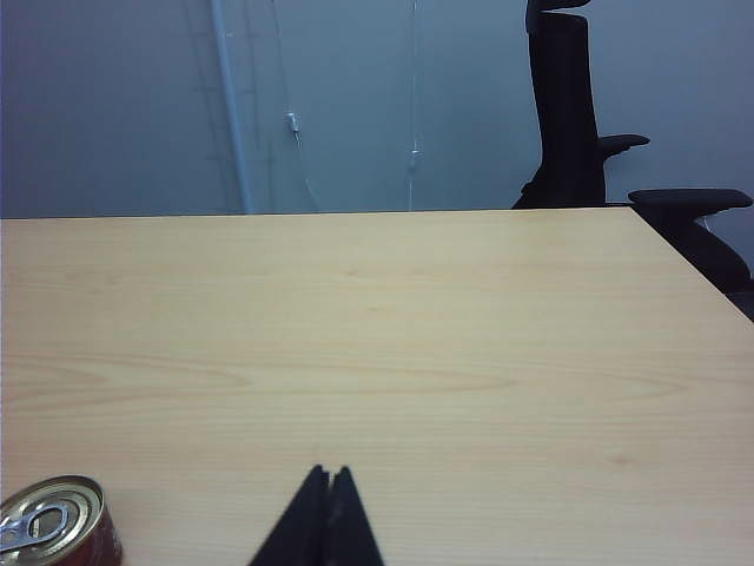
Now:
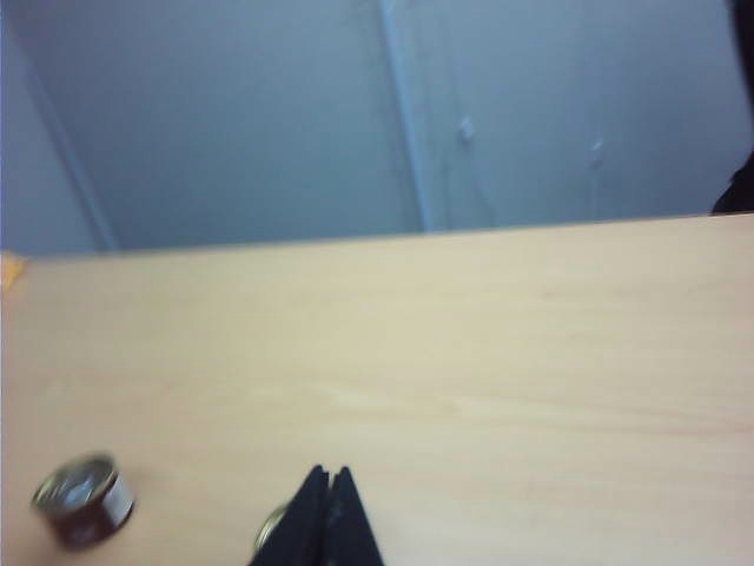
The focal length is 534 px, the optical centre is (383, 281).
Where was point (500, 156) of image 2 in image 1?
[326, 151]
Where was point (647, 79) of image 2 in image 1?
[458, 94]
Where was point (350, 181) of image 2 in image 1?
[166, 162]
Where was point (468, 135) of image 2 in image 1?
[295, 126]
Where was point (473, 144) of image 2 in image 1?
[299, 136]
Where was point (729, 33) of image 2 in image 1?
[526, 60]
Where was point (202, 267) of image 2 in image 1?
out of view
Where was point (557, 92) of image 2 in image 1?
[380, 95]
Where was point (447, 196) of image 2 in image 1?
[272, 187]
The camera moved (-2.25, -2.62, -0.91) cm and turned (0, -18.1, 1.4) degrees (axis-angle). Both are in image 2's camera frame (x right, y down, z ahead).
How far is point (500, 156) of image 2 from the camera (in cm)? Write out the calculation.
Match in image 1: (326, 151)
Lens distortion: small
With the camera's turn undone = (326, 151) rotated by (0, 18.1, -1.4) degrees = (493, 148)
Disparity in y = 148 - 156 = -8 px, too small to triangulate
Estimated depth ~ 199.1 cm
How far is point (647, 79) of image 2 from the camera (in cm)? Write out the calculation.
Match in image 1: (458, 94)
Lens distortion: small
With the camera's turn undone = (458, 94) rotated by (0, 18.1, -1.4) degrees = (639, 71)
Disparity in x = 639 - 647 = -8 px, too small to triangulate
Estimated depth ~ 171.9 cm
